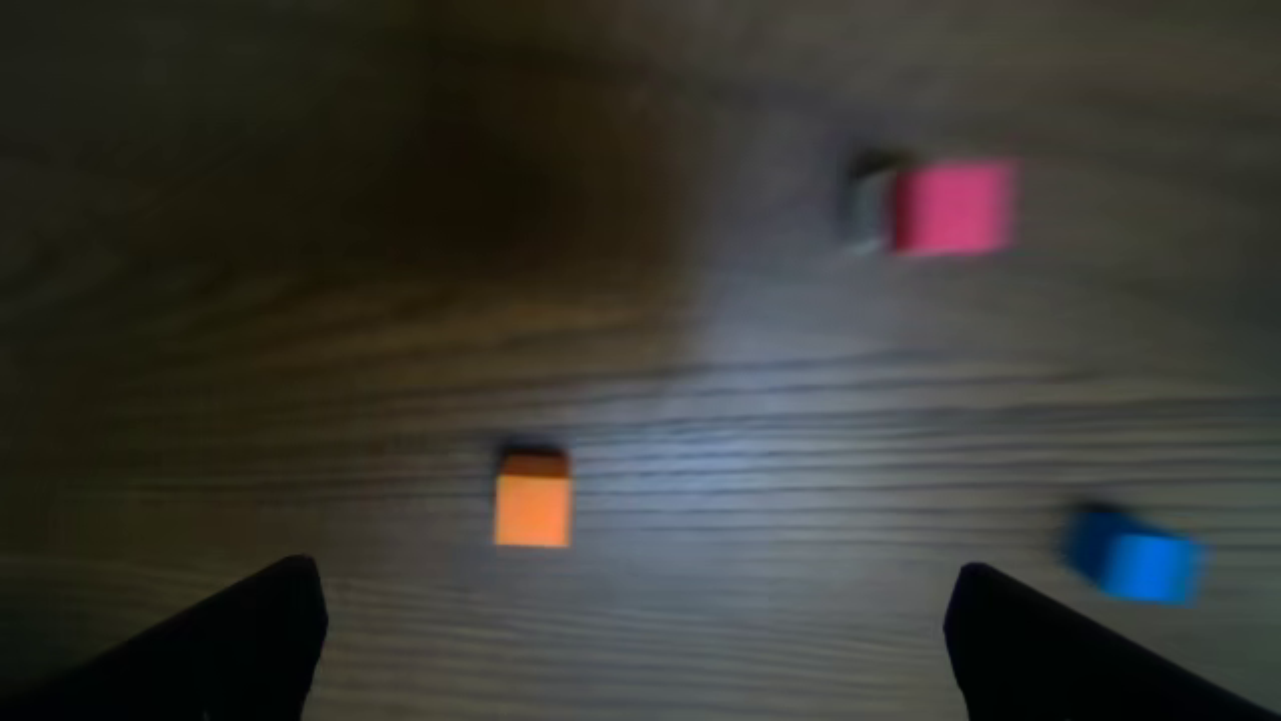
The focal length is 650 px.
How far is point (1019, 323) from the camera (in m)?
0.255
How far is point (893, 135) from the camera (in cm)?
24.3
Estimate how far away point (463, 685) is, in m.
0.267
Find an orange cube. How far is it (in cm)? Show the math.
Pixel: (535, 483)
Edges: (533, 455), (533, 545)
Apparent span = 545 − 455 = 90 px
True span ≈ 3.3 cm
Distance = focal length × true span ÷ apparent span = 650 × 3.3 ÷ 90 = 23.8 cm
